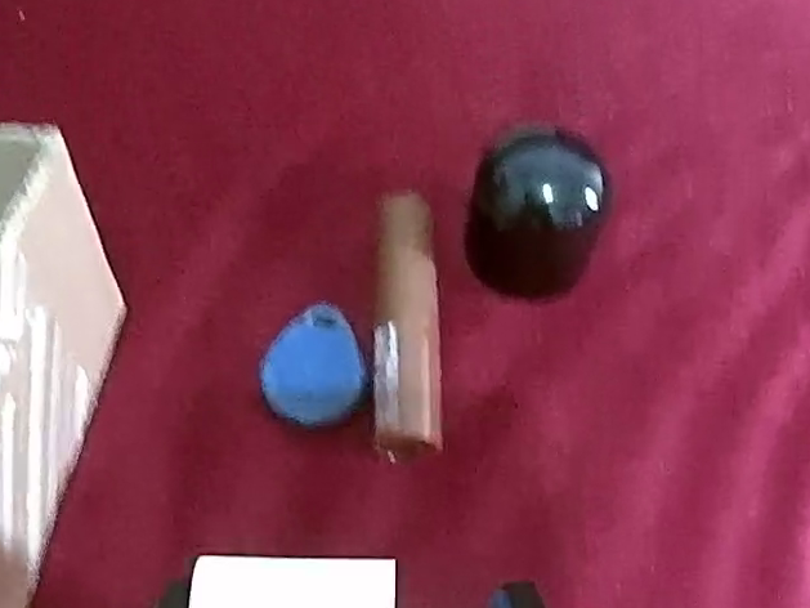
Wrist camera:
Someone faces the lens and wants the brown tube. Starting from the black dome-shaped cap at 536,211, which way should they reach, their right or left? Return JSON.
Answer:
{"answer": "right"}
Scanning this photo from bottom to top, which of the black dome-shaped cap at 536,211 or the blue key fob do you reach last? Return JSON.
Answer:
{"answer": "the black dome-shaped cap"}
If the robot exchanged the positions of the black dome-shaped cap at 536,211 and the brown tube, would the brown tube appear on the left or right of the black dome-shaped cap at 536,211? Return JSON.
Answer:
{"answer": "right"}
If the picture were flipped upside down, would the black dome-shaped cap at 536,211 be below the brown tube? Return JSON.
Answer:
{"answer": "yes"}
